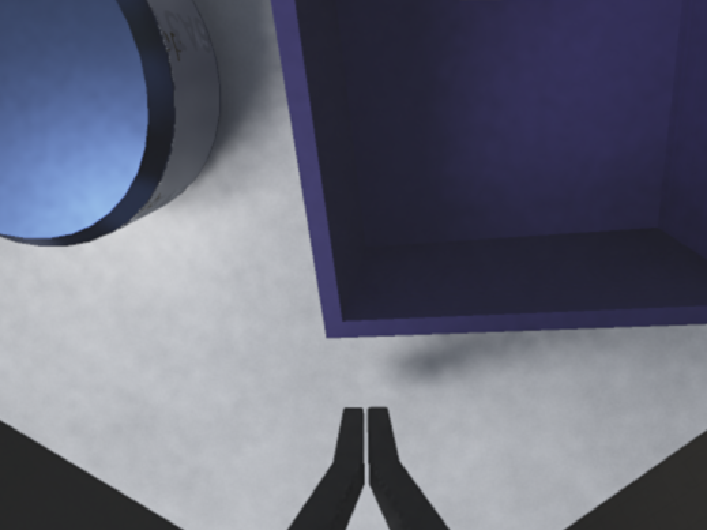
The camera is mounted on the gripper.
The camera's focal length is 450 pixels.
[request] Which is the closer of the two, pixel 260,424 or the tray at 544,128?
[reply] tray at 544,128
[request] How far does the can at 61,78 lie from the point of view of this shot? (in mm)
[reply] 103
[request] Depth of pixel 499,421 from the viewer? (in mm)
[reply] 166
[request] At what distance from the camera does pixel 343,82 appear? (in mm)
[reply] 121
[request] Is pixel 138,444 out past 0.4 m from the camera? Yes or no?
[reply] no
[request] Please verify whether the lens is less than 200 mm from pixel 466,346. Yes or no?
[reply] yes
